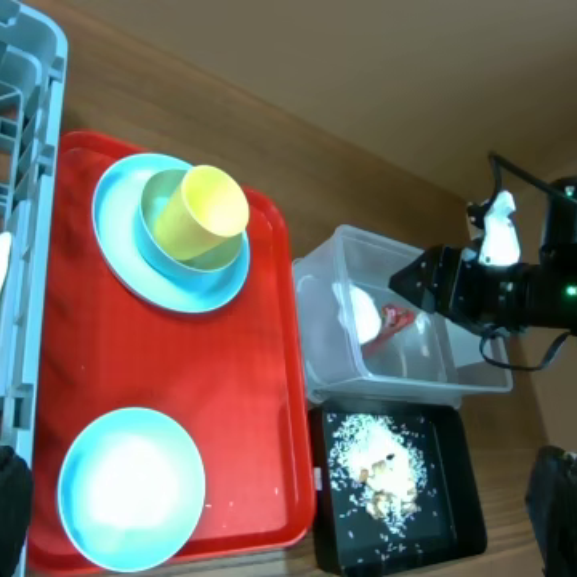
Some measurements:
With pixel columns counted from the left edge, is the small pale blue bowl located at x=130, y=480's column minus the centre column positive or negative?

negative

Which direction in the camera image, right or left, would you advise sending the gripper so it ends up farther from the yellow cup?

right

